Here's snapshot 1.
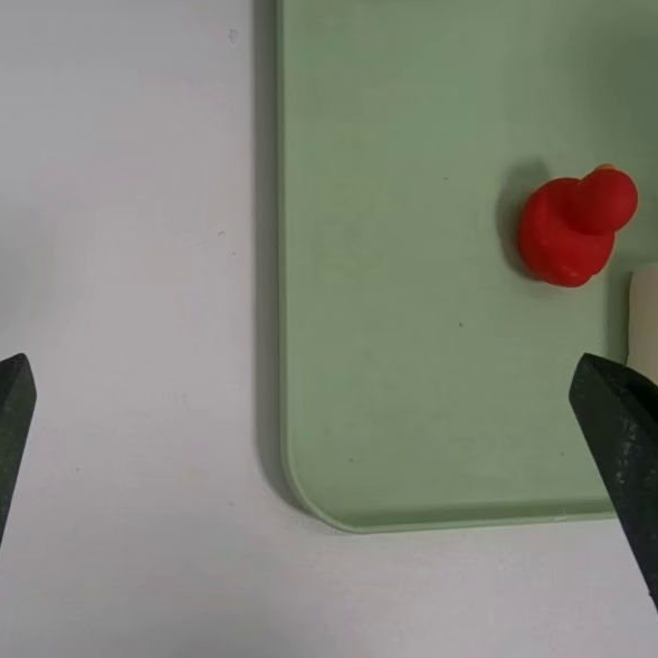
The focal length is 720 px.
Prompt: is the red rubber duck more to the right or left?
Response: Right

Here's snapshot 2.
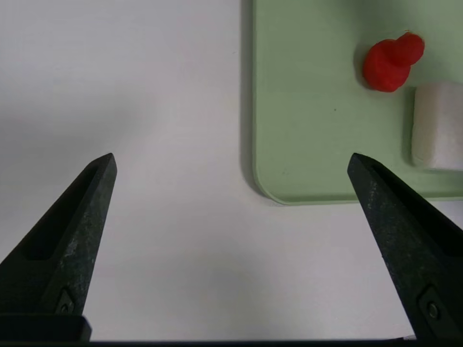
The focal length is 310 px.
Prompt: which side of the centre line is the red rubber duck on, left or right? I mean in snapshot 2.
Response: Right

